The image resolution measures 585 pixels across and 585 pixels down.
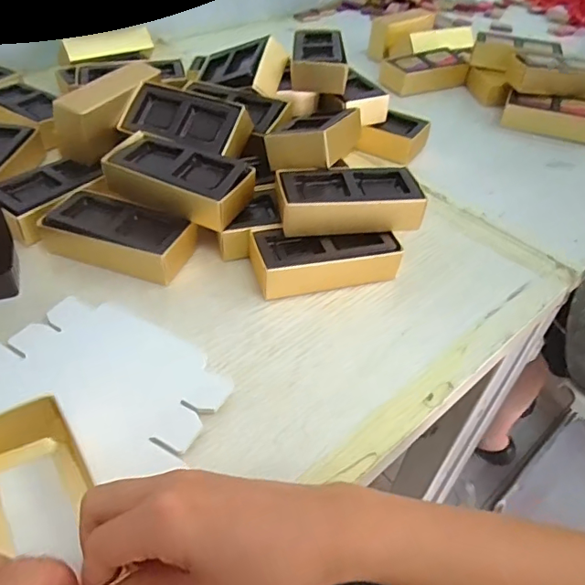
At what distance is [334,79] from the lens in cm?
52.3

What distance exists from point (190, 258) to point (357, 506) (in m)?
0.267

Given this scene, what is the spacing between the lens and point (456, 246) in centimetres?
46.9

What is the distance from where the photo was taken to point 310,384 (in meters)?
0.354

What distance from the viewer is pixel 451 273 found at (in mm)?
440

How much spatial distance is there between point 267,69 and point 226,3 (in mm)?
472

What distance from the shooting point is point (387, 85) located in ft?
2.353

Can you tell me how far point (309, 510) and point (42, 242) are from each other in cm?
33.8

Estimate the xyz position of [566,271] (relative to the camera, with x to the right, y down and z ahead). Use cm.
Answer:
(24.1, -1.9, 45.4)

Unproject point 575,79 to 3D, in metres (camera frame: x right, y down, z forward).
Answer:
(0.341, -0.257, 0.622)

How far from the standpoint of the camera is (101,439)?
309mm

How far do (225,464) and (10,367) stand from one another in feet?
0.540

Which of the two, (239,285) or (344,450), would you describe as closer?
(344,450)

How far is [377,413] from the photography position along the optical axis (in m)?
0.341

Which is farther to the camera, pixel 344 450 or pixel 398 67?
pixel 398 67

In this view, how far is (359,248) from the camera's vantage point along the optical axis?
1.356ft

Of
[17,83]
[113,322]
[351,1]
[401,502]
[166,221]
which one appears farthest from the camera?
[351,1]

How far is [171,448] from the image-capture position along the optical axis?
30.8cm

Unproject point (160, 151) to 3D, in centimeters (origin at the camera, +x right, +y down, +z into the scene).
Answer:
(-11.3, -12.1, 44.2)

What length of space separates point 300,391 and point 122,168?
0.235 metres

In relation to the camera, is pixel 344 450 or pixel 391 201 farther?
pixel 391 201

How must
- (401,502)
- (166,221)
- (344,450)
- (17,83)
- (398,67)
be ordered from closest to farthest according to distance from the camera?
1. (401,502)
2. (344,450)
3. (166,221)
4. (17,83)
5. (398,67)

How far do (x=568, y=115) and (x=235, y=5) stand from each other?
1.916 feet
